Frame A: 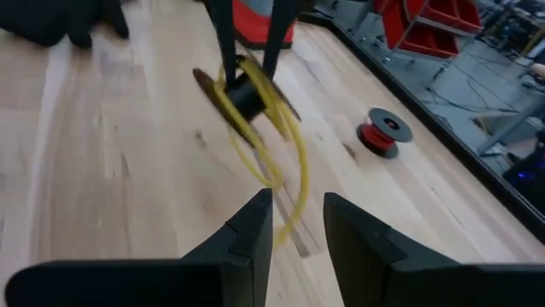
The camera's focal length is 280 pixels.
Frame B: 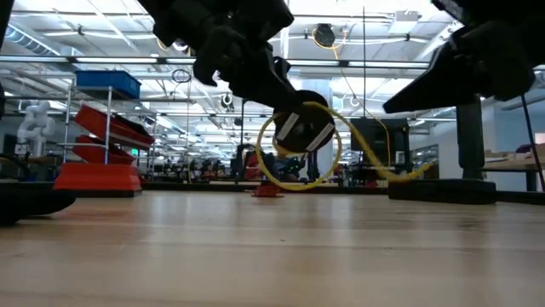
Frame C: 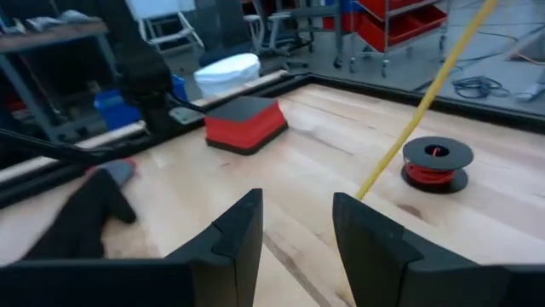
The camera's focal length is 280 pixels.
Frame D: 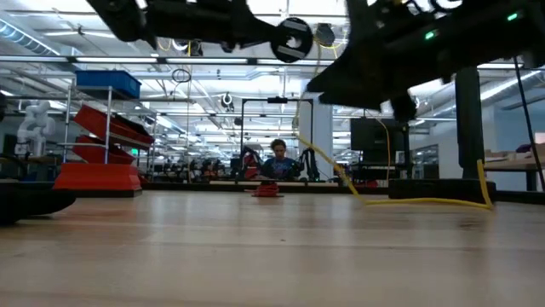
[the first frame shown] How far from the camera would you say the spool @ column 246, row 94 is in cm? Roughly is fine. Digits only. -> 16
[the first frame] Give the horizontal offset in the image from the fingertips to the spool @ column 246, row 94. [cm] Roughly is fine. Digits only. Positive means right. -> -3
